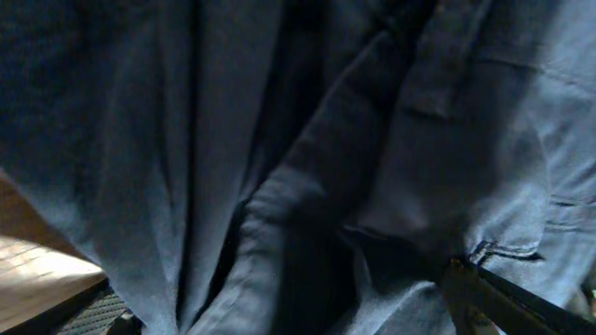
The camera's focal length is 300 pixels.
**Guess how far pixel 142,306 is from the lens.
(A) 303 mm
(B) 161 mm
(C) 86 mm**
(C) 86 mm

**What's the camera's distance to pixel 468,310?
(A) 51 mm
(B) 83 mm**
(B) 83 mm

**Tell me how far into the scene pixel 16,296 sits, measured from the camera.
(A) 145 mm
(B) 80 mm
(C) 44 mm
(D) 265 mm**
(B) 80 mm

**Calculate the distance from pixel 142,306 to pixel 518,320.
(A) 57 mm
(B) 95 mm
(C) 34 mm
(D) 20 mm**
(B) 95 mm

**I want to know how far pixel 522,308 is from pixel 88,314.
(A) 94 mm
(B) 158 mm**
(A) 94 mm

